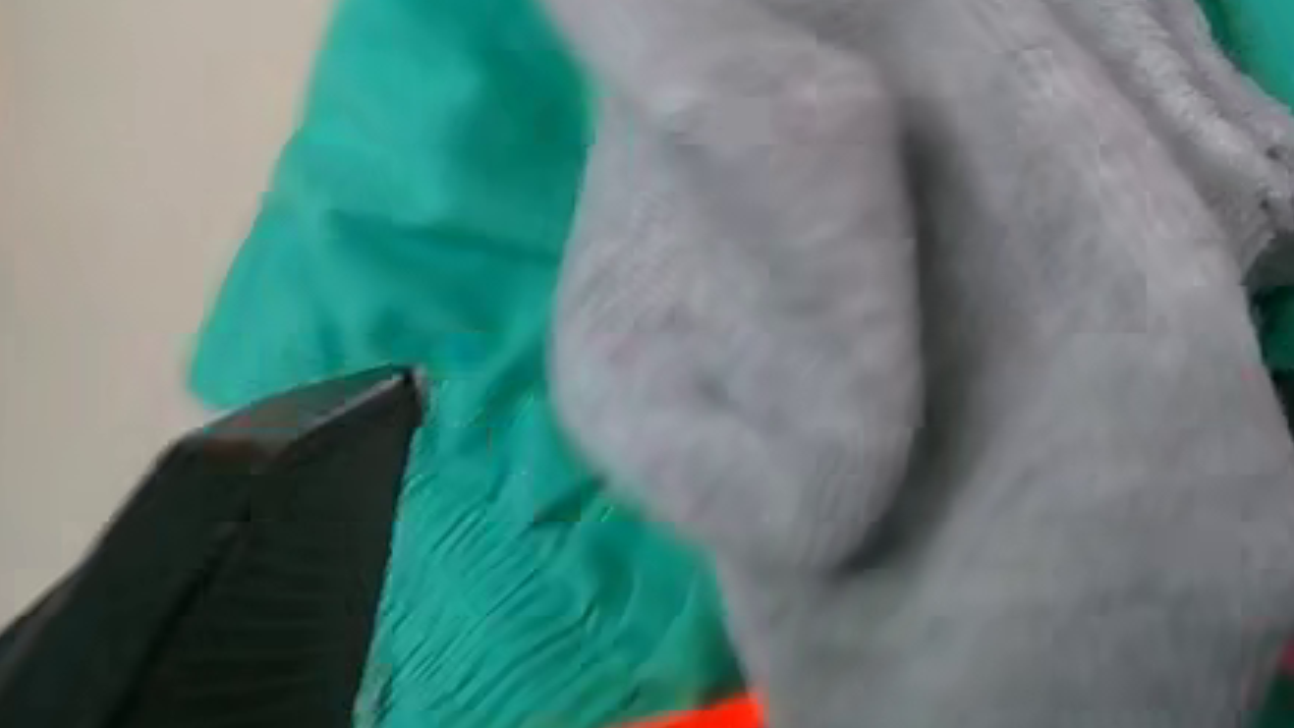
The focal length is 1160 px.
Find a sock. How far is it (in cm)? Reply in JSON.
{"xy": [903, 328], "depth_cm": 7.7}
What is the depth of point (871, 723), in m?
0.077
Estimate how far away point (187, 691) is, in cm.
6.1
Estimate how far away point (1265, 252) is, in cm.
8.9
